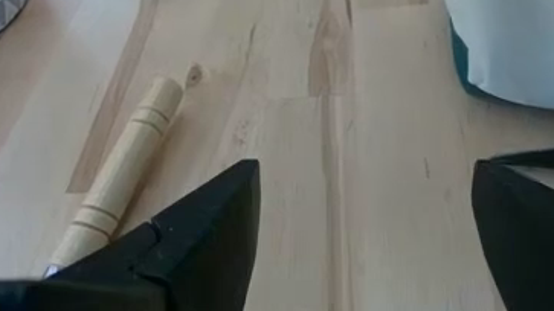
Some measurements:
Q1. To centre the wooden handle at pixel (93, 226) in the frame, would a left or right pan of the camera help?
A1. left

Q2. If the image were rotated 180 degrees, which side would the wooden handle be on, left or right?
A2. right

